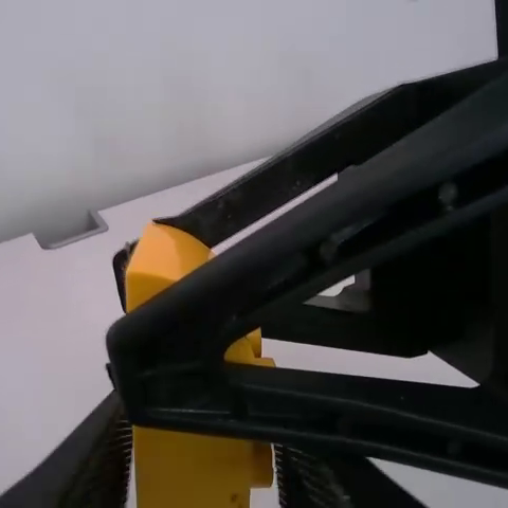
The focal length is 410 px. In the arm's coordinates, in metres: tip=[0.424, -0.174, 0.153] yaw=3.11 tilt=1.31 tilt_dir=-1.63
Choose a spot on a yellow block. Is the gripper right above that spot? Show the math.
Yellow block: at (183, 470)
Where the gripper would land: below the image
Error right in the image ≈ -0.005 m
Error up in the image ≈ -0.017 m (measured in the arm's xy plane; from this camera angle, the point appears above the landing spot)
Image right, in the arm's axes = (cos(yaw), sin(yaw)) = (cos(3.11), sin(3.11)) = (-1.000, 0.032)
Image up, in the arm's axes = (-sin(yaw), cos(yaw)) = (-0.032, -1.000)
Move = error right × image right + error up × image up = -0.005 × (-1.000, 0.032) + (-0.017) × (-0.032, -1.000) = (0.006, 0.017) m
Goal = tip + move = (0.424, -0.174) + (0.006, 0.017) = (0.430, -0.157) m
Length of the move = √(0.006² + 0.017²) = 0.018 m
Lined up (within 0.02 m)? 0.018 < 0.02, so yes
